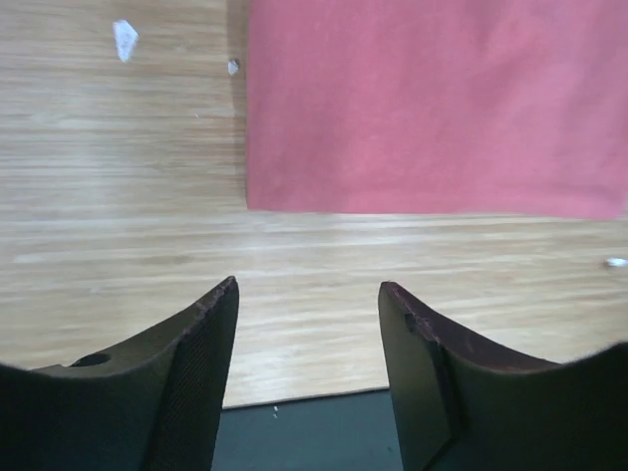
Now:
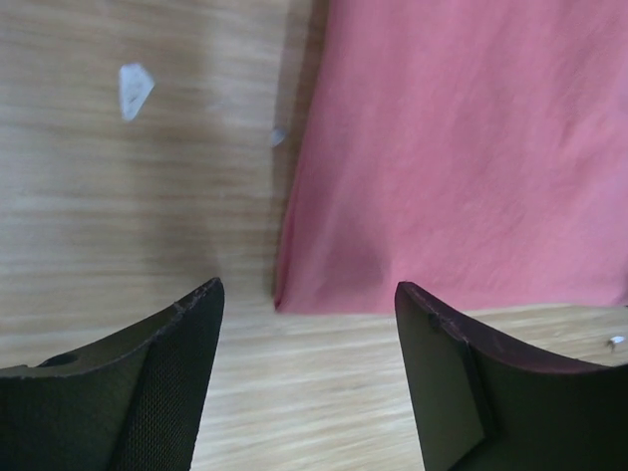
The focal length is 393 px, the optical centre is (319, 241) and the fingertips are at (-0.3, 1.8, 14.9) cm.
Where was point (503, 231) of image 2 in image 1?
[433, 135]
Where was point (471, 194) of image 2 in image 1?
[396, 103]
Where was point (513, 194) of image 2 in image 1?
[437, 100]
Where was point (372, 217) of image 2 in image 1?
[313, 129]
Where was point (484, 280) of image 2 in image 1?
[426, 180]
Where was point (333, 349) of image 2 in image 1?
[307, 247]
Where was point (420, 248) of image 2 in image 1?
[359, 152]
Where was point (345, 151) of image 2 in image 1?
[281, 79]
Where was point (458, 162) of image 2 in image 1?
[380, 75]
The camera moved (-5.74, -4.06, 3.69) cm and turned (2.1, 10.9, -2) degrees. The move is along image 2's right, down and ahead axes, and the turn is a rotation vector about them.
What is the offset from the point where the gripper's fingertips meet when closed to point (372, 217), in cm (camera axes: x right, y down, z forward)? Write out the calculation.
Match in image 1: (313, 129)
Lens distortion: small
With the camera's turn undone = (313, 129) rotated by (-2.1, -10.9, 2) degrees = (241, 141)
Shift in x = 241 - 372 = -131 px
Pixels from centre = 241 - 319 = -78 px
Depth = (focal length * move right - pixels from centre * move ahead) / shift = (393 * (-5.74) - (-78) * 3.69) / (-131) = (-2255.82 - (-287.82)) / (-131) = -1968 / (-131) = 15.0 cm
Right of the camera = (x - centre x) * depth / focal length = (372 - 319) * 15.0 / 393 = 2.0 cm
Down from the camera = (y - centre y) * depth / focal length = (217 - 241) * 15.0 / 393 = -0.9 cm
From the fingertips = (right, down, depth) - fingertips = (2.0, -0.9, 15.0) - (-0.3, 1.8, 14.9) = (2.3, -2.7, 0.1) cm
Between the fingers? no
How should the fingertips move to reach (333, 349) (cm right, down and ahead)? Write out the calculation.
Match in image 1: (307, 247)
Lens distortion: small
With the camera's turn undone = (307, 247) rotated by (-2.1, -10.9, 2) degrees = (230, 260)
Shift in x = 230 - 333 = -103 px
Pixels from centre = 230 - 319 = -89 px
Depth = (focal length * move right - pixels from centre * move ahead) / shift = (393 * (-5.74) - (-89) * 3.69) / (-103) = (-2255.82 - (-328.41)) / (-103) = -1927.41 / (-103) = 18.7 cm
Right of the camera = (x - centre x) * depth / focal length = (333 - 319) * 18.7 / 393 = 0.7 cm
Down from the camera = (y - centre y) * depth / focal length = (349 - 241) * 18.7 / 393 = 5.1 cm
From the fingertips = (right, down, depth) - fingertips = (0.7, 5.1, 18.7) - (-0.3, 1.8, 14.9) = (1.0, 3.3, 3.8) cm
Between the fingers? no
